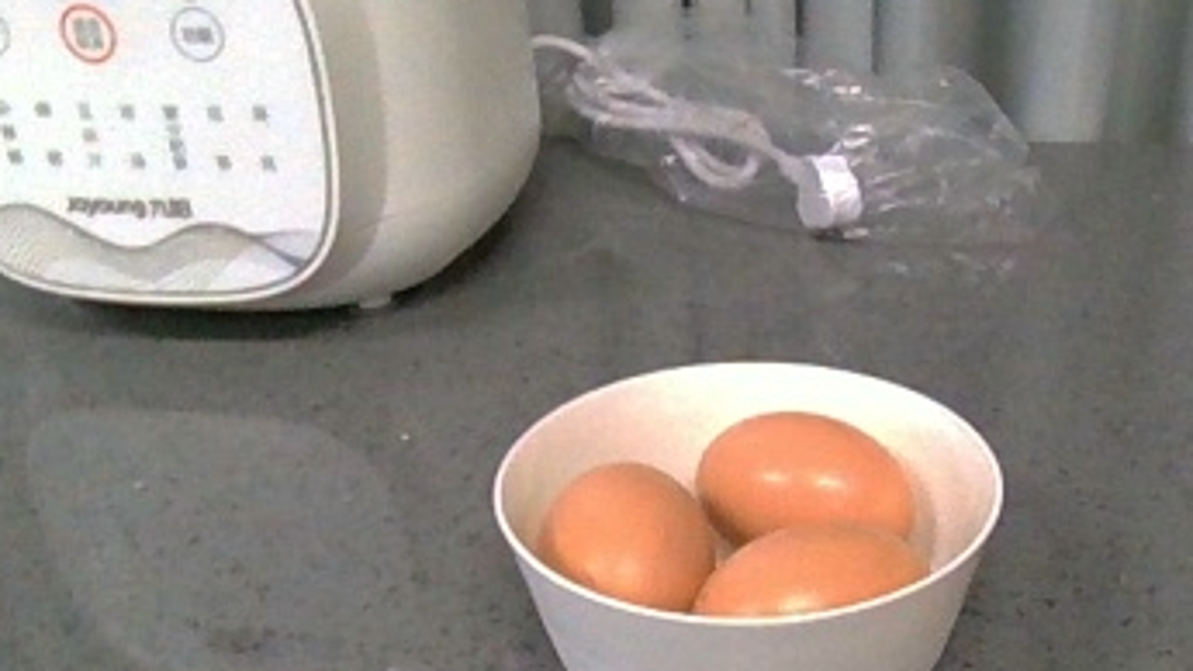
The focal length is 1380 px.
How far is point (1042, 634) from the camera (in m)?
0.35
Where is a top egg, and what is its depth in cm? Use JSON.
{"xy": [776, 472], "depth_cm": 34.8}
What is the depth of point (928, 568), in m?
0.32
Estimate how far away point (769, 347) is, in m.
0.51
